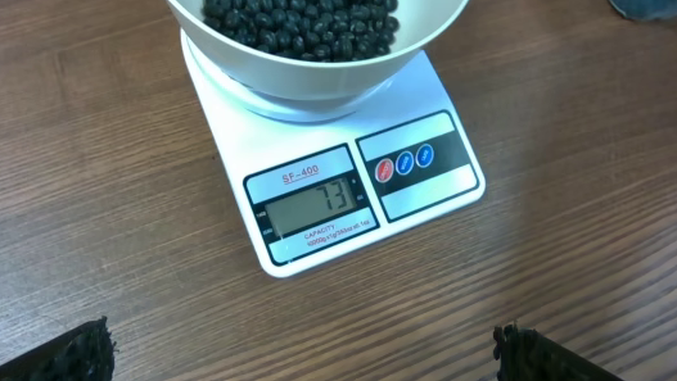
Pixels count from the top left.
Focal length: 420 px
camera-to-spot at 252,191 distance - 24 centimeters.
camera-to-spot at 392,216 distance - 25 centimeters.
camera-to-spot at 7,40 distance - 26 centimeters.
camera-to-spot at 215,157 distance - 26 centimeters.
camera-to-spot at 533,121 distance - 31 centimeters.
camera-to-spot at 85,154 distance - 25 centimeters.
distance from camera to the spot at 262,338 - 24 centimeters.
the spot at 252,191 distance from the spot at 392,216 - 8 centimeters.
